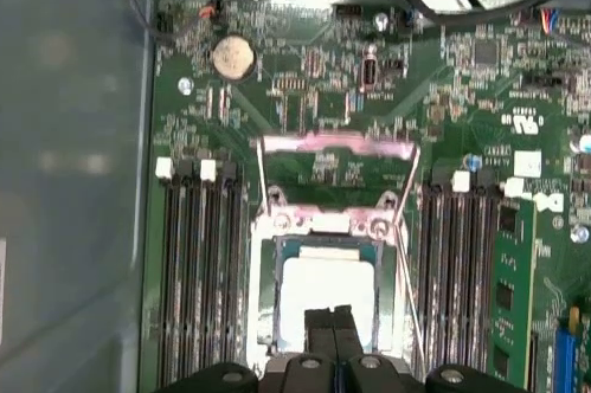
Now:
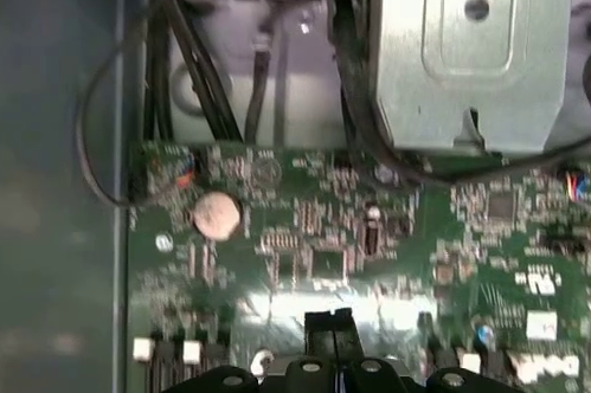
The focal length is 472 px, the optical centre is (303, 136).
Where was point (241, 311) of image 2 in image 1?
[252, 148]
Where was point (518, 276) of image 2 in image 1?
[504, 117]
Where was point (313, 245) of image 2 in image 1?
[318, 88]
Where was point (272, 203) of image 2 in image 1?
[282, 50]
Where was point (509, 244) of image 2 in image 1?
[495, 87]
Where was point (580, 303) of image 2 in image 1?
[562, 143]
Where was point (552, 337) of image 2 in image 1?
[537, 175]
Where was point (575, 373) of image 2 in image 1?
[560, 209]
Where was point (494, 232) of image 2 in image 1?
[481, 77]
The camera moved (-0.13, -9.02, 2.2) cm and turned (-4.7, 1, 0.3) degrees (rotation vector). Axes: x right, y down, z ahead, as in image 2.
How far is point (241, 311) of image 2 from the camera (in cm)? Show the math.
In image 1: (252, 148)
Lens distortion: small
With the camera's turn undone = (252, 148) rotated by (4.7, -1, -0.3) degrees = (244, 110)
Disparity in y = 110 - 311 = -201 px
Pixels from centre = 110 - 136 = -26 px
Depth = (focal length * move down - pixels from centre * move ahead) / disparity = (472 * (-9.02) - (-26) * 2.2) / (-201) = (-4257.44 - (-57.2)) / (-201) = -4200.24 / (-201) = 20.9 cm
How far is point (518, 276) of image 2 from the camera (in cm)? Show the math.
In image 1: (504, 117)
Lens distortion: small
With the camera's turn undone = (504, 117) rotated by (4.7, -1, -0.3) degrees = (495, 77)
Disparity in y = 77 - 276 = -199 px
Pixels from centre = 77 - 136 = -59 px
Depth = (focal length * move down - pixels from centre * move ahead) / disparity = (472 * (-9.02) - (-59) * 2.2) / (-199) = (-4257.44 - (-129.8)) / (-199) = -4127.64 / (-199) = 20.7 cm
